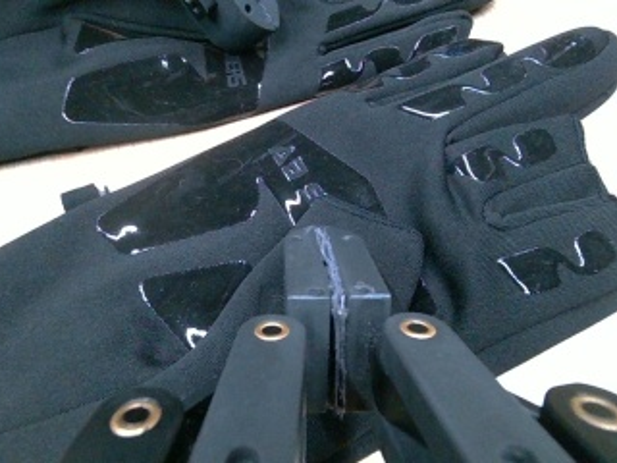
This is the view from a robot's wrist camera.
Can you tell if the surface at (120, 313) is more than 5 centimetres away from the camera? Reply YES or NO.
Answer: YES
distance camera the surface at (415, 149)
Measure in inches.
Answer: I'd say 5.2 inches.
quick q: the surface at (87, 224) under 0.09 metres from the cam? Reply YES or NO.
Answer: NO
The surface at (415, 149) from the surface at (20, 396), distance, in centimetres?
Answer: approx 12.5 centimetres
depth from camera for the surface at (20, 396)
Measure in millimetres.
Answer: The surface at (20, 396) sits about 93 millimetres away.
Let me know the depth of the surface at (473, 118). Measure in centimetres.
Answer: It's roughly 14.1 centimetres from the lens.
